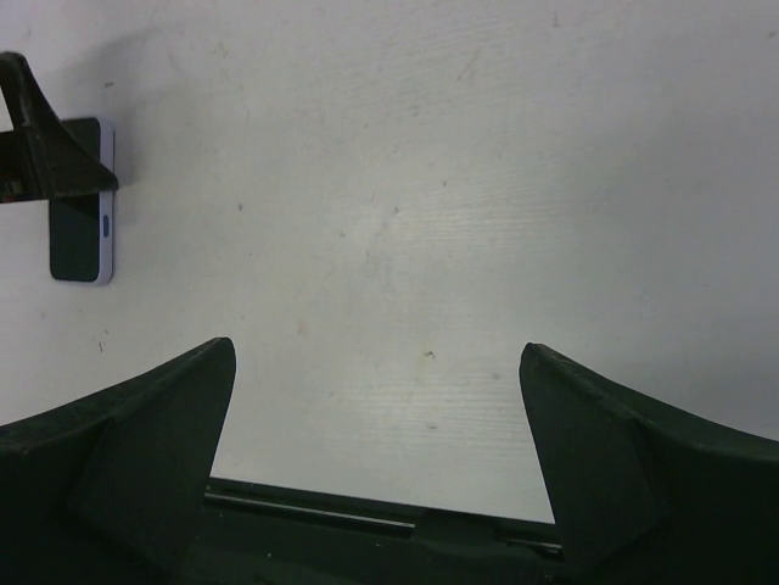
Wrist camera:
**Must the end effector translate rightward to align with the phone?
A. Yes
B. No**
B

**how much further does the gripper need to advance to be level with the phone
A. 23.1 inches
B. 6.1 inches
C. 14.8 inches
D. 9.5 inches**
D

